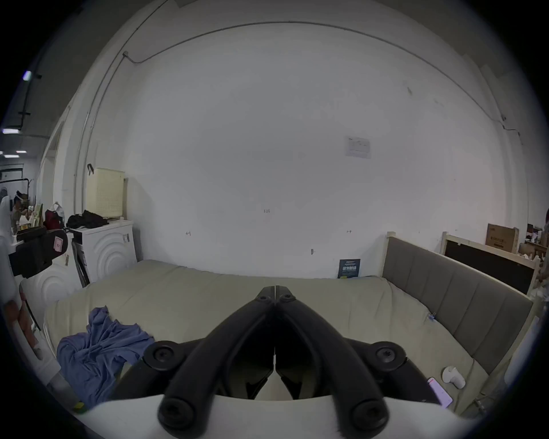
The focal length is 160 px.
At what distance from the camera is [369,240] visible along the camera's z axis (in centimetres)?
110.6

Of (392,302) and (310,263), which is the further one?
(310,263)

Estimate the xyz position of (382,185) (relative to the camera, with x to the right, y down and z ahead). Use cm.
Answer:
(83.9, -26.5, 106.3)

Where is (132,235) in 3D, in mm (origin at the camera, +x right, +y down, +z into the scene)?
(-1295, 140, 1100)

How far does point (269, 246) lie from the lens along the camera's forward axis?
1.166m

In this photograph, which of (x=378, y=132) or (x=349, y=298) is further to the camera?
(x=378, y=132)

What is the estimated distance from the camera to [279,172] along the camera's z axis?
111.3 centimetres

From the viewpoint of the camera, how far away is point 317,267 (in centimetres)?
115.4

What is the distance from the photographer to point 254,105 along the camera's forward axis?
3.529 ft

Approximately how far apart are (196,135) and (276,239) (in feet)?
3.492

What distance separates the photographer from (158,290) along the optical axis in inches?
29.12

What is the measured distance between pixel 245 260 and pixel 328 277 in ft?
2.131

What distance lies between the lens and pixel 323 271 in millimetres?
1154

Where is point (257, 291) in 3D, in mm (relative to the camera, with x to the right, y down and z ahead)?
(-104, 428, 907)

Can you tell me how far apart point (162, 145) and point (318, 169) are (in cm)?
138.7

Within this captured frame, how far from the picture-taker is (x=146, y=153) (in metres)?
1.172

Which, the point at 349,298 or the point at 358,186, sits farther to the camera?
the point at 358,186

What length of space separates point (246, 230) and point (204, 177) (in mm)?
529

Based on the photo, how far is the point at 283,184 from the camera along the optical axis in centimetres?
112.0

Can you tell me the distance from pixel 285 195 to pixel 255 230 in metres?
0.329

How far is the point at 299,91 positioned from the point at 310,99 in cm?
11.8
